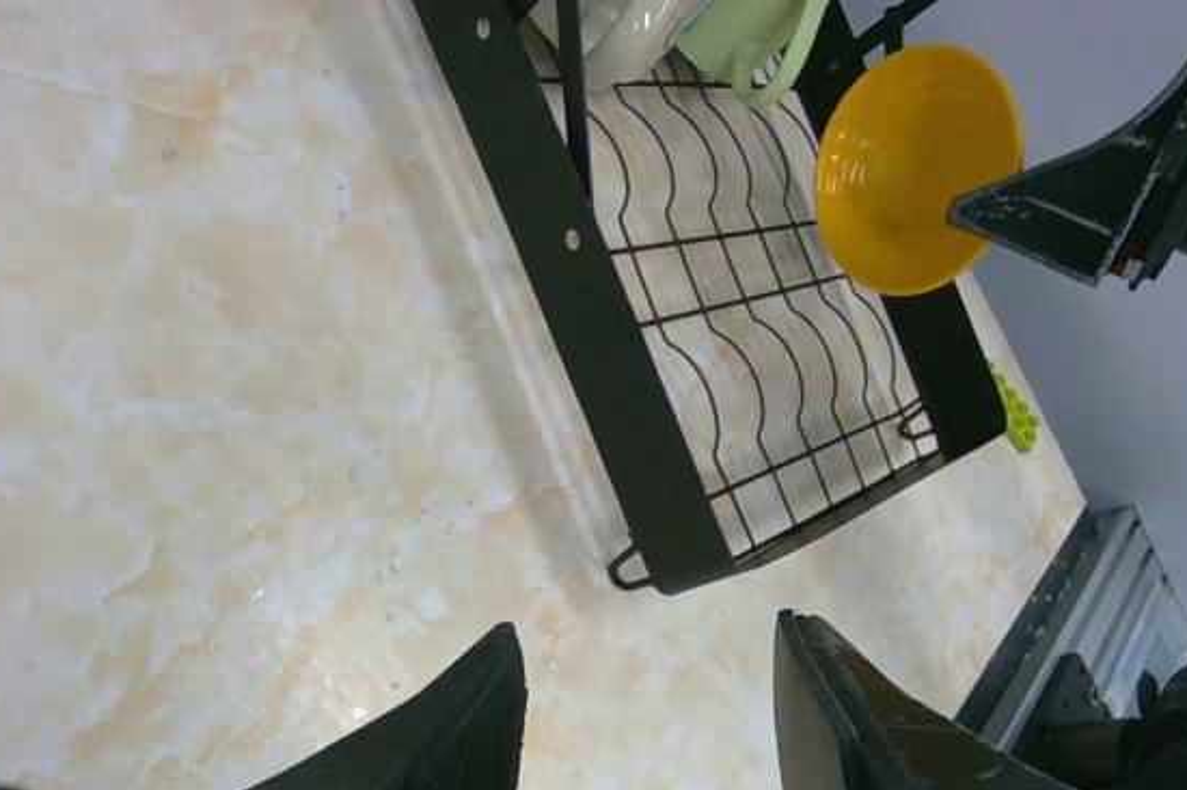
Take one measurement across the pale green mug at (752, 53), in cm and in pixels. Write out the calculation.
Physical size ≈ 7.0 cm
Opposite edges: (683, 53), (808, 53)
Size in the image = 808 - 683 = 125 px
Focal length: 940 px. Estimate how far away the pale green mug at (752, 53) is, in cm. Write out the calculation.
Distance = focal length · physical size / size in the image = 940 · 7.0 / 125 = 52.6 cm
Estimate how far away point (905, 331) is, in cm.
59.8
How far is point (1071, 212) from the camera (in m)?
0.435
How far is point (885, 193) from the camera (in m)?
0.500
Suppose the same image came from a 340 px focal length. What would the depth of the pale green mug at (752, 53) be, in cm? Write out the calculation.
Distance = focal length · physical size / size in the image = 340 · 7.0 / 125 = 19.0 cm
